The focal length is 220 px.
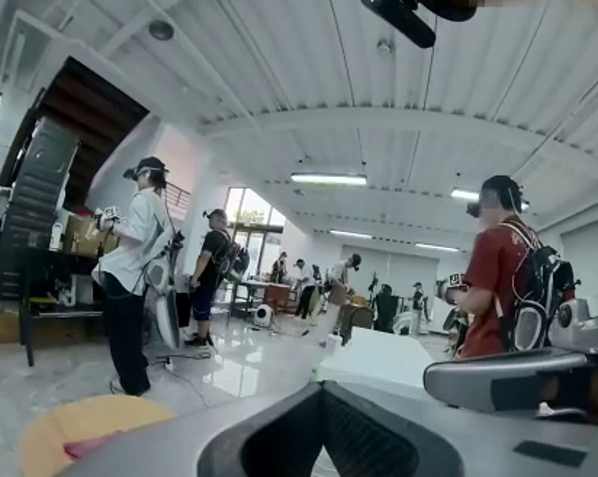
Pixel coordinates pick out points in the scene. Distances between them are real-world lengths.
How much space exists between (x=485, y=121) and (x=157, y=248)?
2.989 metres

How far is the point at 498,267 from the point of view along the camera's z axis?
56.0 cm

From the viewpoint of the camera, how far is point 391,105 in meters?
2.018

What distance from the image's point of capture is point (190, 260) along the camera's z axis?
2.848 meters

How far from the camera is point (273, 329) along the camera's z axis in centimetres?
354.8

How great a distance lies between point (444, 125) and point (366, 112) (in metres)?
0.787

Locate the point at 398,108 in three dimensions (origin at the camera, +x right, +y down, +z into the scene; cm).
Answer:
(97.1, -136.7, 200.9)

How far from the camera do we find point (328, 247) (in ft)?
15.392

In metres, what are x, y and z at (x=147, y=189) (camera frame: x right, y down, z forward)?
(-0.988, -0.350, 1.318)

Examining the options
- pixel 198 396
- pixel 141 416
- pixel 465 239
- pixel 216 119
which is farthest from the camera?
pixel 465 239

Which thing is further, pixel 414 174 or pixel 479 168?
pixel 414 174

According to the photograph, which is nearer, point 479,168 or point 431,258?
point 479,168

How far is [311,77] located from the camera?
1938mm

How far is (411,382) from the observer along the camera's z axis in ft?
2.821

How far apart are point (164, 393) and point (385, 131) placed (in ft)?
10.748

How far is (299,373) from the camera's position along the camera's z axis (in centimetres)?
199.3

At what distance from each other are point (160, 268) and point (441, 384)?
147.0 centimetres

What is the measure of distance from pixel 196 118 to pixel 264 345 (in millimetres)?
3177

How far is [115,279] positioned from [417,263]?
16.021 ft

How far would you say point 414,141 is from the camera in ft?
7.901

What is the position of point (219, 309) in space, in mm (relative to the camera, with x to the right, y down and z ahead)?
(-1360, 1170, 3501)

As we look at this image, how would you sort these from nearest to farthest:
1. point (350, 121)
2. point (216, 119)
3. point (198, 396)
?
point (198, 396), point (350, 121), point (216, 119)
